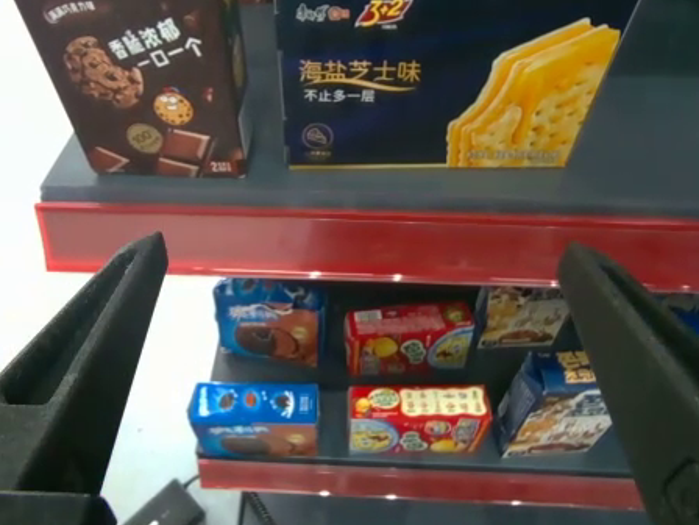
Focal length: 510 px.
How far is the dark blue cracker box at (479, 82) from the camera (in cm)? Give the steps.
Actual size ~ 15.7 cm
Opposite edges: (281, 82), (599, 82)
Apparent size = 599 - 281 = 318 px
Depth = focal length * actual size / apparent size = 510 * 15.7 / 318 = 25.2 cm
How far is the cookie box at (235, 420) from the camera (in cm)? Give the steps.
Actual size ~ 13.4 cm
Opposite edges: (189, 420), (317, 420)
Apparent size = 317 - 189 = 128 px
Depth = focal length * actual size / apparent size = 510 * 13.4 / 128 = 53.4 cm
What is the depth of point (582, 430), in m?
0.533
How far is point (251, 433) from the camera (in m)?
0.542
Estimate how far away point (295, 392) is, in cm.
54.7
